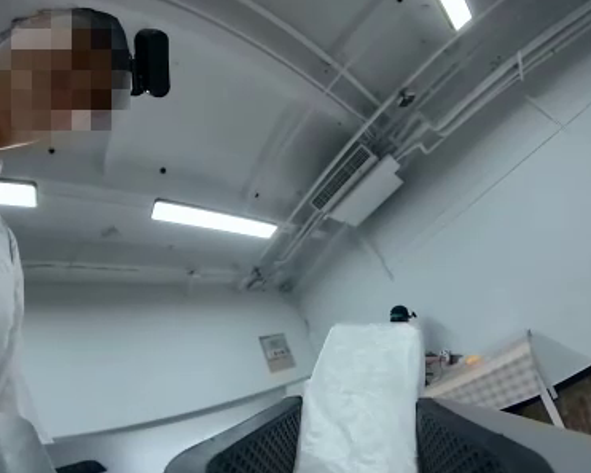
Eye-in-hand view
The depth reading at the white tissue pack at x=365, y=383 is 0.09 m.
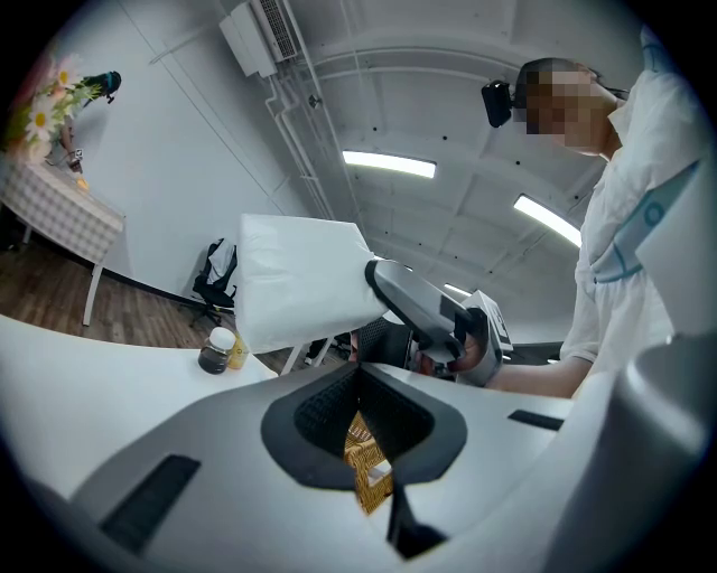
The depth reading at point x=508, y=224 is 2.36 m.
